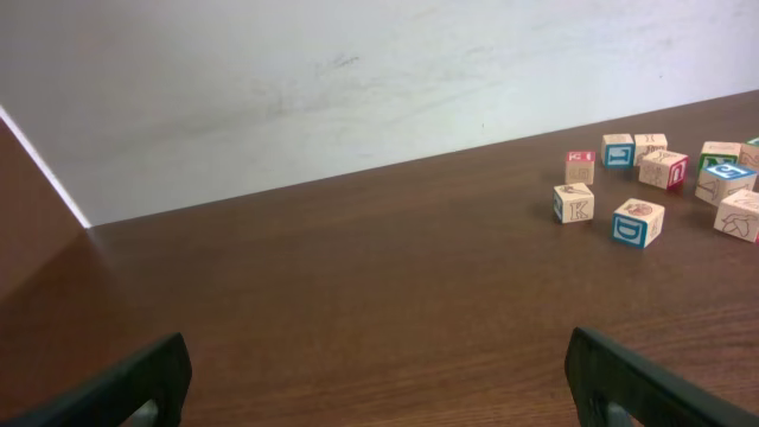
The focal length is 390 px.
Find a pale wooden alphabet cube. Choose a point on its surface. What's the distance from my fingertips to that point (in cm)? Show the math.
Where the fingertips would meet: at (376, 350), depth ≈ 9.5 cm
Pale wooden alphabet cube: at (573, 196), depth ≈ 38.9 cm
Ahead = object depth - fingertip depth = 38.9 - 9.5 = 29.4 cm
Right of the fingertips ≈ 19.7 cm
Down from the fingertips ≈ -5.2 cm
Distance = √(ahead² + right² + down²) = √(29.4² + 19.7² + (-5.2)²) = 35.8 cm
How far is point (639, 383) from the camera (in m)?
0.069
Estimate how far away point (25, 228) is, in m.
0.589
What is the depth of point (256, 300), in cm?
40.5
